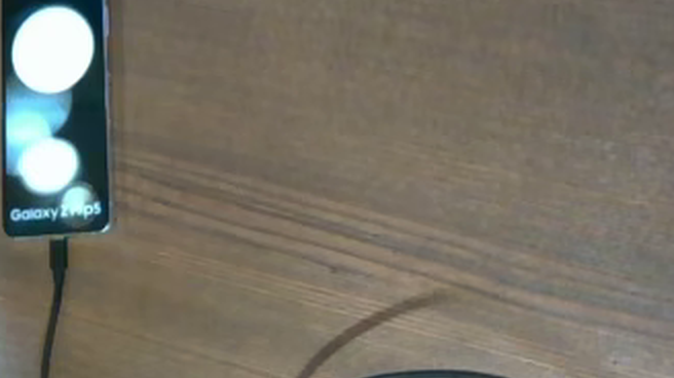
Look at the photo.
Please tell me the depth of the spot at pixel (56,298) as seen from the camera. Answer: 38.1 centimetres
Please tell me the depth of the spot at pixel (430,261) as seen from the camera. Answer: 37.8 centimetres
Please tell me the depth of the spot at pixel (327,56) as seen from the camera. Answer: 39.6 centimetres
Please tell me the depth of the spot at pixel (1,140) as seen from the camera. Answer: 39.8 centimetres
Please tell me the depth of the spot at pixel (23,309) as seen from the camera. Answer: 38.2 centimetres
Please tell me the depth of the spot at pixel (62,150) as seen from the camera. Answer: 38.8 centimetres
